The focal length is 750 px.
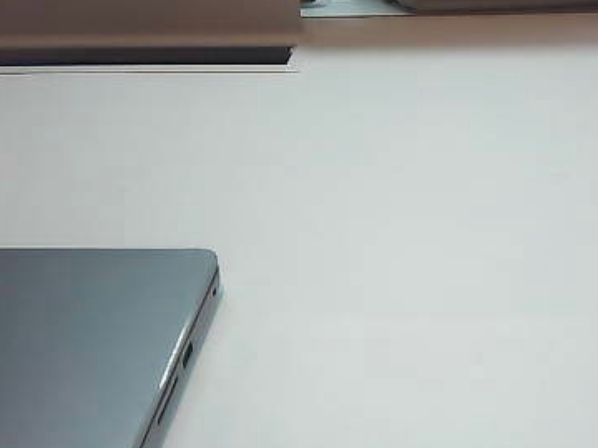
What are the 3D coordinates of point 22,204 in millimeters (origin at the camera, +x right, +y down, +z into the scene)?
(-164, -11, 481)

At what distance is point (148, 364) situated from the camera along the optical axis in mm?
313

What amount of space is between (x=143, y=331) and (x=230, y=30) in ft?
1.534

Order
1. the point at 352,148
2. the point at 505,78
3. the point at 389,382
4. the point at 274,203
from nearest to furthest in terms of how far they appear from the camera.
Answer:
the point at 389,382 < the point at 274,203 < the point at 352,148 < the point at 505,78

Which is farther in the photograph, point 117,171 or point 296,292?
point 117,171

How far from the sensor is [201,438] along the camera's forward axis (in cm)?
30.0

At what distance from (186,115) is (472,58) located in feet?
0.803

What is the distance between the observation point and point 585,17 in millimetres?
715

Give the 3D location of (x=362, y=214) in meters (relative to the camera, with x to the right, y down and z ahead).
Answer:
(0.037, -0.005, 0.433)

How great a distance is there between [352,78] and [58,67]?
0.263 m

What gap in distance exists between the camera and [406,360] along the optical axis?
1.061ft

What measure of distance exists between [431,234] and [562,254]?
71 millimetres

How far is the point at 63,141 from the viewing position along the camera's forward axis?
0.558 metres

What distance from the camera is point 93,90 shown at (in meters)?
0.643

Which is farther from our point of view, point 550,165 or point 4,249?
point 550,165

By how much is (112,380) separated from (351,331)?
10.4cm

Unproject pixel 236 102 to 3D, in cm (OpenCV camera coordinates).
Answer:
(-4.7, -9.4, 59.7)

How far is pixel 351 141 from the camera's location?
517 mm

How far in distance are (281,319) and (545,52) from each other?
0.408 meters

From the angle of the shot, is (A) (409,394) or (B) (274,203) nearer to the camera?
(A) (409,394)

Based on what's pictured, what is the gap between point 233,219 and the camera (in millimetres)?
443

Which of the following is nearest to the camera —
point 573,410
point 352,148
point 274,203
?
point 573,410

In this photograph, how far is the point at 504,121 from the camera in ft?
1.725
